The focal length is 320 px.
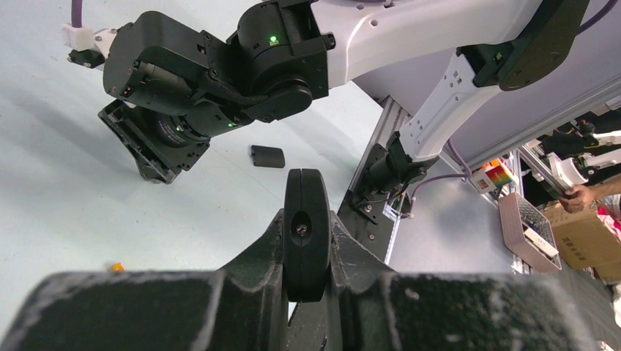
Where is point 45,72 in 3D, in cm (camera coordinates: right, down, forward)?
(-35.0, -13.6, 40.8)

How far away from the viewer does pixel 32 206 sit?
336 millimetres

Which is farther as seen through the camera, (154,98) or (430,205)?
(430,205)

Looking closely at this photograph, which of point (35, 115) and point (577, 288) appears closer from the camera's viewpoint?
point (35, 115)

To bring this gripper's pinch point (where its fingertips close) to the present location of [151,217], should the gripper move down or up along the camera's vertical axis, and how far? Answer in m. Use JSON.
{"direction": "down", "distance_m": 0.033}

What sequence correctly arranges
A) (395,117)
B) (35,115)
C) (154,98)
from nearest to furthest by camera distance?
(154,98) → (35,115) → (395,117)

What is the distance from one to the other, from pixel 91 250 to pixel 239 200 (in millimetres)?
191

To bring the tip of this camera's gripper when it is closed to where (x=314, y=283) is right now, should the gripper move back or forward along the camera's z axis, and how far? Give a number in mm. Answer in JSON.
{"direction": "back", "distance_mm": 66}

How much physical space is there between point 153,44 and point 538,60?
34.0 cm

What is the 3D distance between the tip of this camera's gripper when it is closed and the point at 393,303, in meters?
0.115

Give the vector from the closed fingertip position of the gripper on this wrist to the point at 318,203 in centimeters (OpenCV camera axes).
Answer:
(0.3, -1.1, -6.2)

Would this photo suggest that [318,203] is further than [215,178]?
No

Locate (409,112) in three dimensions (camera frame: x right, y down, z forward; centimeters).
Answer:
(26.8, -17.5, 87.2)

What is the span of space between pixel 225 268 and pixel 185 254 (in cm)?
35.4

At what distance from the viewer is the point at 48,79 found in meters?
0.405

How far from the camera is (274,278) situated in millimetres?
71

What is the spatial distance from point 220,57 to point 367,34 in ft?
0.390

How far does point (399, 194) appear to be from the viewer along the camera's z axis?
614 mm

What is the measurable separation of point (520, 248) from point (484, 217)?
0.371 feet

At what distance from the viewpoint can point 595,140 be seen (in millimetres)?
1135

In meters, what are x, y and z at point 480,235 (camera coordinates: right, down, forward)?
(0.420, 0.148, 0.784)

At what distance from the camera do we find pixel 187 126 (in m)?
0.301

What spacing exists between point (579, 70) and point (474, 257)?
45.5 centimetres

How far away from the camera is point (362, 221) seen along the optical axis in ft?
1.917

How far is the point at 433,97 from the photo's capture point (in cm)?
43.3

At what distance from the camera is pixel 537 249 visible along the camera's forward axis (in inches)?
31.48

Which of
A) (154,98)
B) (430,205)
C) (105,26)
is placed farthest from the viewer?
(430,205)
